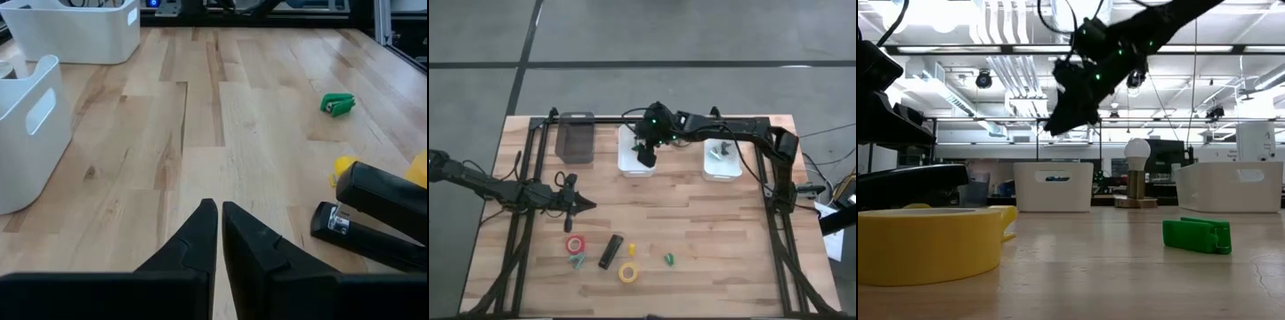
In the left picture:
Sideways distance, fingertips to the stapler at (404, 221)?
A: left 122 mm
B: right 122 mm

B

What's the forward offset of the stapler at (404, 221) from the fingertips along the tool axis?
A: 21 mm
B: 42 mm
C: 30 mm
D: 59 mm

D

